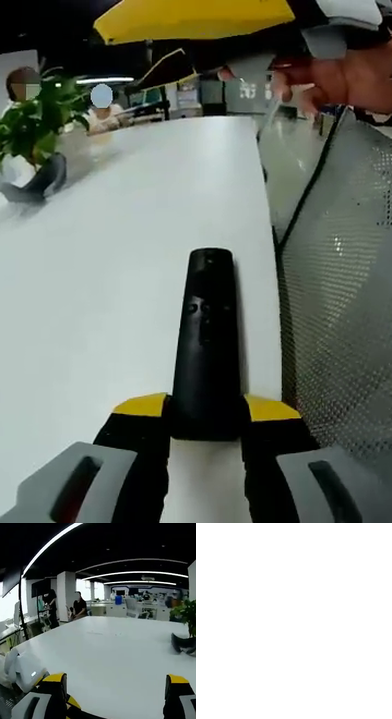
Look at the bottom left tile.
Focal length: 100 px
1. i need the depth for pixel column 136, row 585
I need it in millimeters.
It's 4584 mm away.
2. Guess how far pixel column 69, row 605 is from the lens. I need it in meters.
Its depth is about 3.934 m.
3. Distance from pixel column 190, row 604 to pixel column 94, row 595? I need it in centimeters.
It comes to 488.4 cm.
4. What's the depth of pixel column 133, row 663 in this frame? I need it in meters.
Depth: 0.336 m.
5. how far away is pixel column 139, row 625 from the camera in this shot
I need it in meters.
Its depth is about 0.817 m.
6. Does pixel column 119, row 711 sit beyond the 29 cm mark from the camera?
Nope.
